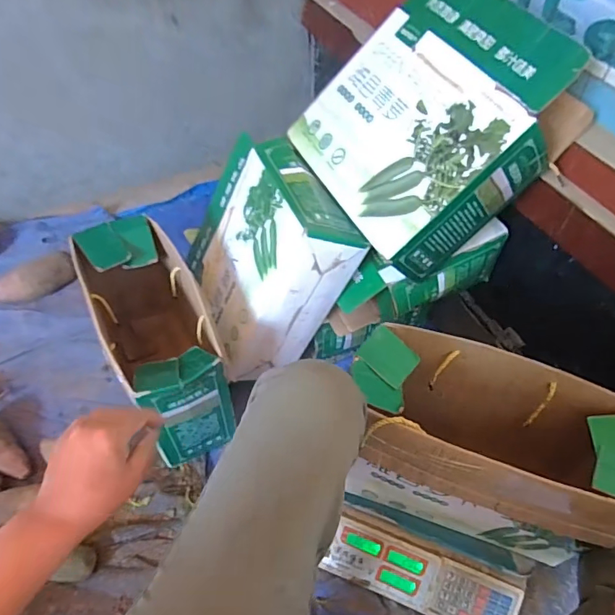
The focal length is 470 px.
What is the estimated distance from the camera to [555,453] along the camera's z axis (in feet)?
2.071

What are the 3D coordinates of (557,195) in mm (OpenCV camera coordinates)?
(387, -170, 733)

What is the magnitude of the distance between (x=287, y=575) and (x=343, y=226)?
0.534 m

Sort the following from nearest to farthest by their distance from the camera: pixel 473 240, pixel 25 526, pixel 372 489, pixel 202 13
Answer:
pixel 25 526, pixel 372 489, pixel 473 240, pixel 202 13

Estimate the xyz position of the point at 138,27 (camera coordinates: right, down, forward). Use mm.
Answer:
(-346, -571, 1073)

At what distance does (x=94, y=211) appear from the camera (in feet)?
3.958

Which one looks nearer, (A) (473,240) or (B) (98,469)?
(B) (98,469)

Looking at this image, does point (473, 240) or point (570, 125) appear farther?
point (473, 240)

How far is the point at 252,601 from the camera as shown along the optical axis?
0.352m

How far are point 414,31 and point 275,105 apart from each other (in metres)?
0.599

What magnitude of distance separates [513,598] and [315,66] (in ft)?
4.093

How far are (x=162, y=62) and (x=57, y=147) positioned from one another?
0.307 meters

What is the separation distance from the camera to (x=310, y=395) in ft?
1.290

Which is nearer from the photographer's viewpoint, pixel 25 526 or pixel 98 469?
pixel 25 526

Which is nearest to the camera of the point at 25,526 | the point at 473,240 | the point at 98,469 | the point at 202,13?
the point at 25,526

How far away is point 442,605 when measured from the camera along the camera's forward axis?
664mm

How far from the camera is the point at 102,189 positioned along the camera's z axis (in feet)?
4.118

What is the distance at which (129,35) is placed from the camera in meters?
1.075

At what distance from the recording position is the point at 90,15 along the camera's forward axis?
102.2 centimetres

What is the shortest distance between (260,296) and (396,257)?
23.3 cm

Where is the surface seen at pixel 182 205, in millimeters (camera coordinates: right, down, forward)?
(-314, -251, 1259)

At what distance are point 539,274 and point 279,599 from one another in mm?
736

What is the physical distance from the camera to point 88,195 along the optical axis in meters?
1.250
